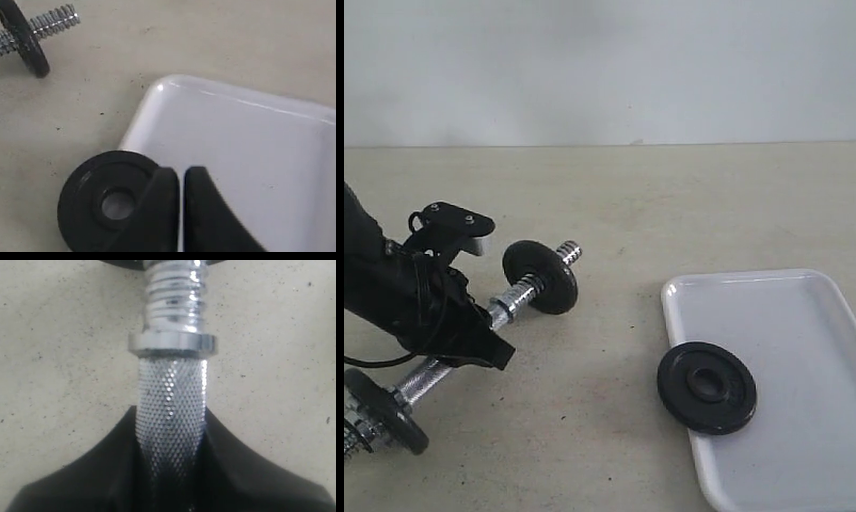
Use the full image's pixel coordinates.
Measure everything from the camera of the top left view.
Q: Along the approach axis only, how far from the fingertips to the tray @ (261, 161), in meters? No need to be exact. Just the number.
A: 0.24
Q: Estimate the distance between the fingertips and the dumbbell bar @ (58, 21). Answer in meters. No need to be exact. Just the number.
A: 0.34
Q: Where do I need to move, side to side and up and down, to be pointing at the black plate @ (84, 211), in meters? No need to be exact. Just the number. Positive means right and down.
A: (-0.07, +0.14)
Q: Say whether the tray @ (261, 161) is left of the gripper. Return a boolean.
A: false
Q: Does the TCP fall short of the black plate @ (84, 211) after 0.1 m along its heading? Return a boolean.
A: true
